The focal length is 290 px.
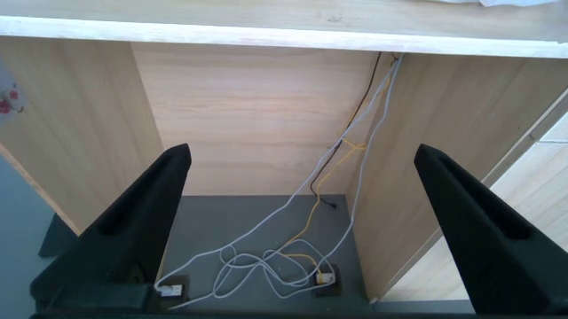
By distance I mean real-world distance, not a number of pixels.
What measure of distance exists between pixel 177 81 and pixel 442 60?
733 mm

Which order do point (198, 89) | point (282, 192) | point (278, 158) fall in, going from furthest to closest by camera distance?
1. point (282, 192)
2. point (278, 158)
3. point (198, 89)

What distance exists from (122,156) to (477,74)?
0.839 metres

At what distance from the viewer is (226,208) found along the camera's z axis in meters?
1.325

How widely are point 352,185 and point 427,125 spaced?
566 mm

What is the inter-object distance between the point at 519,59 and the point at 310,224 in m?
0.944

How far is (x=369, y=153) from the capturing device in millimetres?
1104

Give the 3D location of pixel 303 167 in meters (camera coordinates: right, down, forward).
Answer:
(0.081, 0.008, 1.252)

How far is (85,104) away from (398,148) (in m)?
0.803

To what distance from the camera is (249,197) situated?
1367 millimetres

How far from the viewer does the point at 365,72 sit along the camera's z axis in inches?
36.61

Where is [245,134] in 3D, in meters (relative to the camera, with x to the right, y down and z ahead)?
(-0.143, -0.117, 1.099)

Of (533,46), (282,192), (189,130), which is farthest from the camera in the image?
(282,192)

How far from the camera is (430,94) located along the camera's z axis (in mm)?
742

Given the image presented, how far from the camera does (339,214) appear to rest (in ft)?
4.360

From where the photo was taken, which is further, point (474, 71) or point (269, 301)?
point (269, 301)

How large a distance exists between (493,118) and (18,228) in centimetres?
159.7

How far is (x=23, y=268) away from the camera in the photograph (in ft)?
3.578

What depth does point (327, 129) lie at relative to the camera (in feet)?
3.604

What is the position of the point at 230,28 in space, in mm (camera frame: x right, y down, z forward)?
(-47, -119, 258)

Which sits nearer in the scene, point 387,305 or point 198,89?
point 198,89

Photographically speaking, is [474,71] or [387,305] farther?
[387,305]

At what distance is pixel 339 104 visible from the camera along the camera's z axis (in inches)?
39.99
